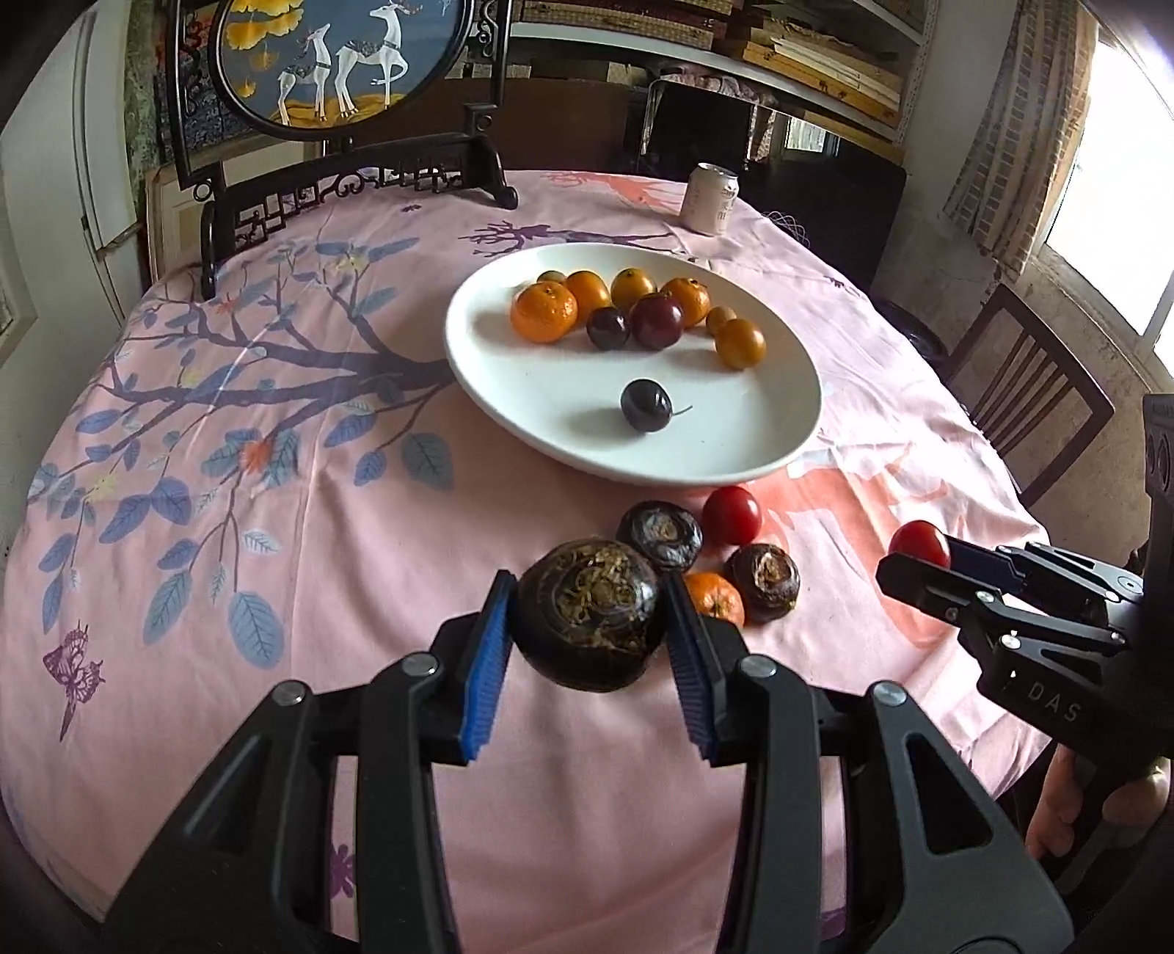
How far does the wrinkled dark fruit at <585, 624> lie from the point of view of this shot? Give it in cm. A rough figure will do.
Around 10 centimetres
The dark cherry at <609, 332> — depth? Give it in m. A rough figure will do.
Around 0.29 metres
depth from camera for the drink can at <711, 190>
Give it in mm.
Around 472 millimetres
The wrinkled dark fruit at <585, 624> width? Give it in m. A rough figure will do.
Around 0.04 metres
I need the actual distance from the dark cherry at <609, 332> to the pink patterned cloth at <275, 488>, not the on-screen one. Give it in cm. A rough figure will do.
Around 23 centimetres
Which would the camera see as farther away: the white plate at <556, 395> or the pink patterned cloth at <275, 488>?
The white plate
